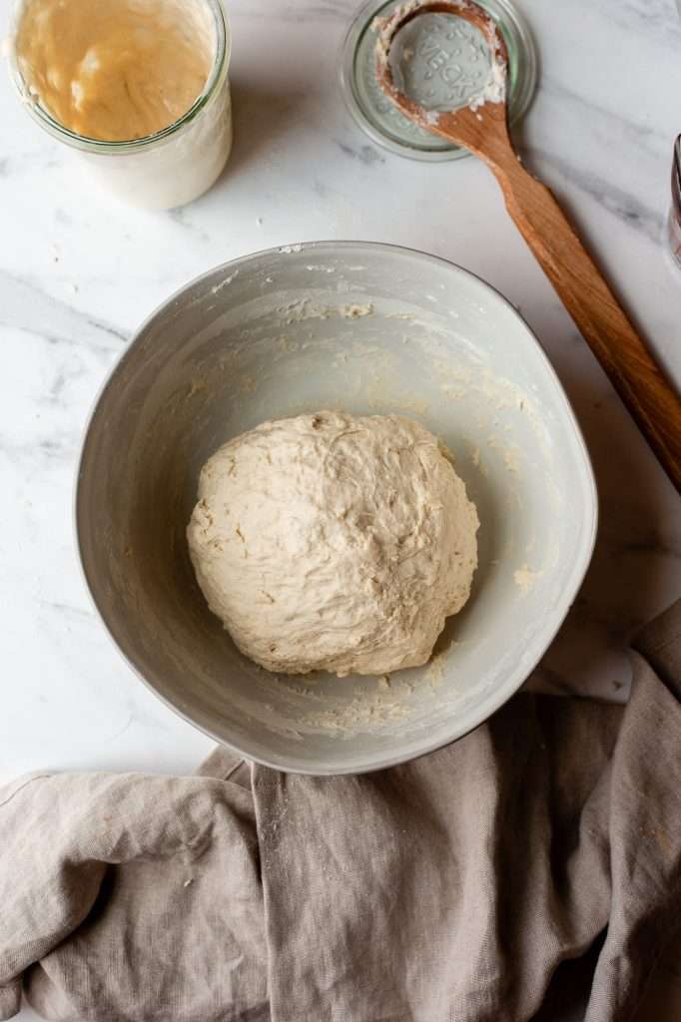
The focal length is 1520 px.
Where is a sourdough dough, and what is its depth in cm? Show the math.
Pixel: (335, 543)
Endpoints: (189, 526), (475, 559)
Apparent span = √((475 - 189)² + (559 - 526)²) = 288 px
Real span ≈ 14.6 cm
Distance = focal length · real span / apparent span = 1520 · 14.6 / 288 = 77.1 cm
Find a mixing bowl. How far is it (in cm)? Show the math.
Pixel: (349, 368)
Endpoints: (301, 768), (362, 246)
Apparent span = √((362 - 301)² + (768 - 246)²) = 526 px
Real span ≈ 27.3 cm
Distance = focal length · real span / apparent span = 1520 · 27.3 / 526 = 78.9 cm
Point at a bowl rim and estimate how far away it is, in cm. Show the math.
Pixel: (554, 620)
Endpoints: (219, 263), (460, 738)
Apparent span = √((460 - 219)² + (738 - 263)²) = 533 px
Real span ≈ 25.5 cm
Distance = focal length · real span / apparent span = 1520 · 25.5 / 533 = 72.7 cm
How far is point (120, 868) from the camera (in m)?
0.811
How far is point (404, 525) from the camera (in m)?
0.762
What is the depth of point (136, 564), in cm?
77.5
